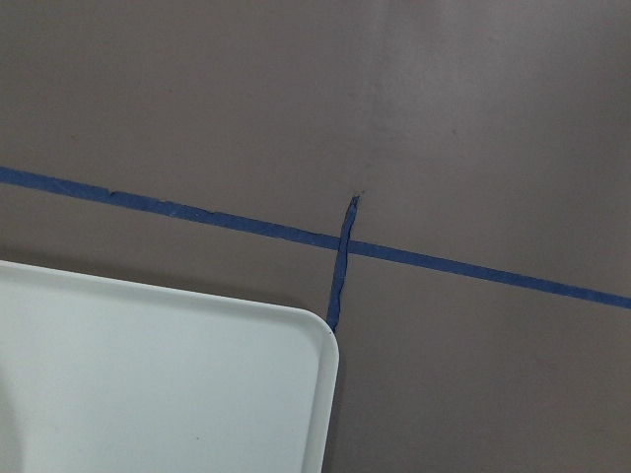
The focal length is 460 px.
**Of the spot at (x=539, y=144) and the spot at (x=112, y=104), which has the smaller depth?**
The spot at (x=112, y=104).

**Say how far the spot at (x=7, y=67) is from the spot at (x=339, y=71). No need to be exact. Write numbers in words.**
Twenty-two centimetres.

**the depth at the spot at (x=339, y=71)? No need to be exact. Write numbers in words.**
Thirty-five centimetres.

**depth from camera for the spot at (x=442, y=19)
No need to be exact. Write numbers in words.**
Thirty-eight centimetres.

**How far away from the viewer does the spot at (x=7, y=67) sit? No need to be exact. Write numbers in words.**
Twenty-nine centimetres.

